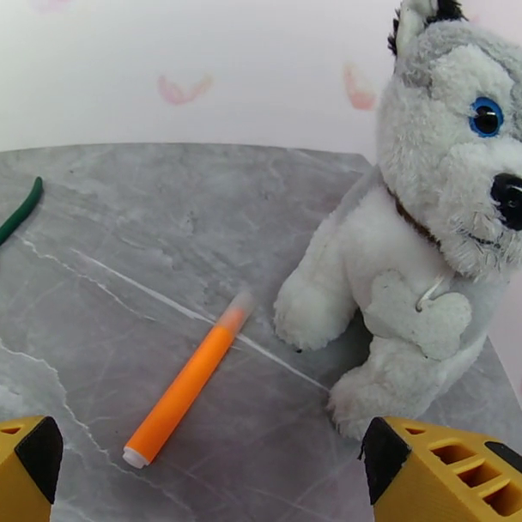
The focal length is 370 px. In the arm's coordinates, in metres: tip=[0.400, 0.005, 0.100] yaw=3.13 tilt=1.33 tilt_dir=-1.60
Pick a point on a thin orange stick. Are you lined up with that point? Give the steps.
Thin orange stick: pixel (154, 432)
Going straight down, the gripper lands at: (199, 501)
Gap right in the image ≈ -0.024 m
Gap up in the image ≈ 0.035 m
Image right, in the arm's axes = (cos(yaw), sin(yaw)) = (cos(3.13), sin(3.13)) = (-1.000, 0.012)
Image up, in the arm's axes = (-sin(yaw), cos(yaw)) = (-0.012, -1.000)
Move = gap right × image right + gap up × image up = -0.024 × (-1.000, 0.012) + 0.035 × (-0.012, -1.000) = (0.024, -0.035) m
Goal = tip + move = (0.400, 0.005) + (0.024, -0.035) = (0.424, -0.030) m
Length of the move = √(0.024² + (-0.035)²) = 0.042 m
Lined up (within 0.02 m)? 0.042 ≥ 0.02, so no
